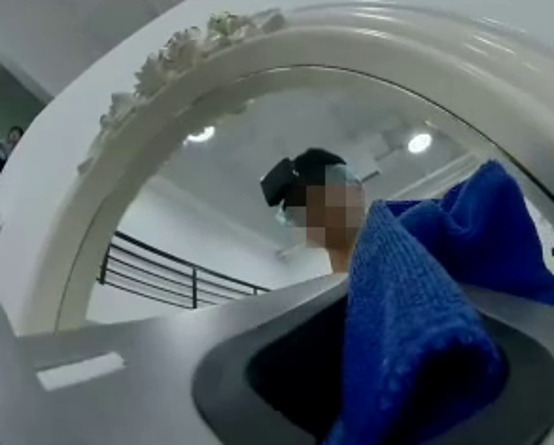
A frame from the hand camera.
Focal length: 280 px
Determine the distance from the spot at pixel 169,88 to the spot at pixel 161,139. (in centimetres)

6.5 centimetres

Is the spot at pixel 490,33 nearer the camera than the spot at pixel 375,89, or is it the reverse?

the spot at pixel 490,33

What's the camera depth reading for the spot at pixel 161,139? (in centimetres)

34.9 centimetres

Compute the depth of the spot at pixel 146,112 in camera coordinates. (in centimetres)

32.4 centimetres

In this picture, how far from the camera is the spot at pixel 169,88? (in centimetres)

30.7 centimetres

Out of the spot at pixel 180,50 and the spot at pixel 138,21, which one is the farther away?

the spot at pixel 138,21

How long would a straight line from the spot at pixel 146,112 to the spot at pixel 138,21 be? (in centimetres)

428.2 centimetres

